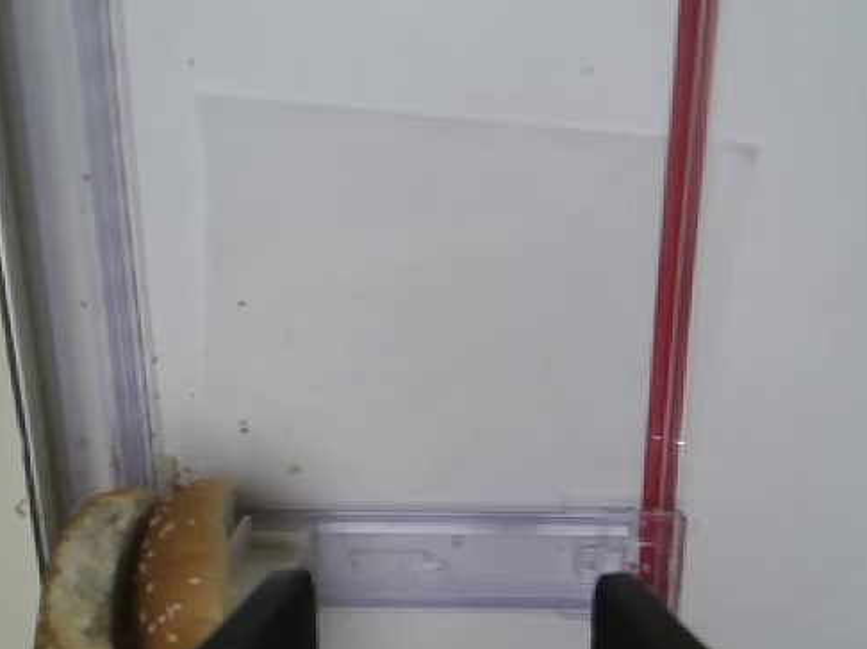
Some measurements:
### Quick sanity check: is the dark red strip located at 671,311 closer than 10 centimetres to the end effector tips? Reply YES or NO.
NO

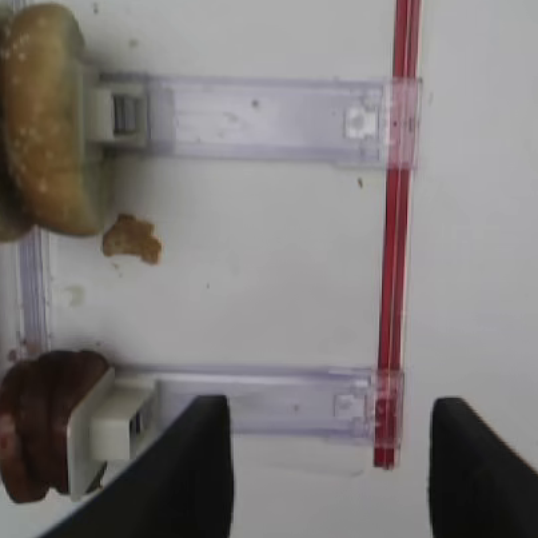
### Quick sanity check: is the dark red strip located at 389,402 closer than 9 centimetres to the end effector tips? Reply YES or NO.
NO

